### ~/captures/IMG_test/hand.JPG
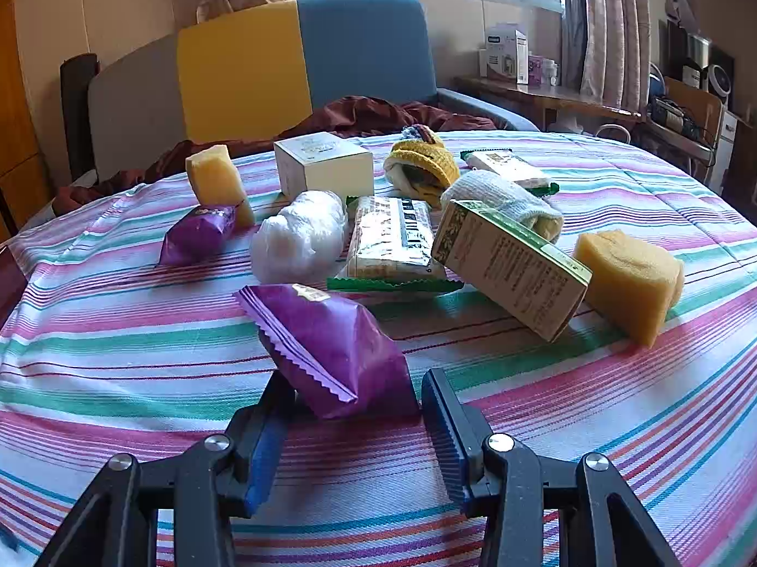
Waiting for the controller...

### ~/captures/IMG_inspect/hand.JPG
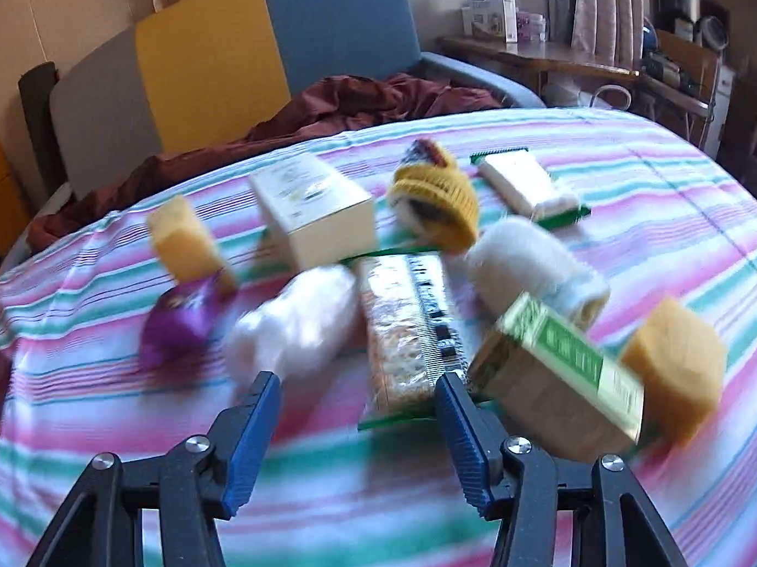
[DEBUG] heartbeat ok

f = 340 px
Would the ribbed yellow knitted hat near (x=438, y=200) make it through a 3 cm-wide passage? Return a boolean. false
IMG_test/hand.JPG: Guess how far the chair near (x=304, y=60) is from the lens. 77.5 cm.
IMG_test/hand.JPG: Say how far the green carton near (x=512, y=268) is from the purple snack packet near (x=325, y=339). Best guess: 8.9 cm.
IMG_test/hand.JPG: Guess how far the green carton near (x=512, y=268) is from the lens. About 13.5 cm.
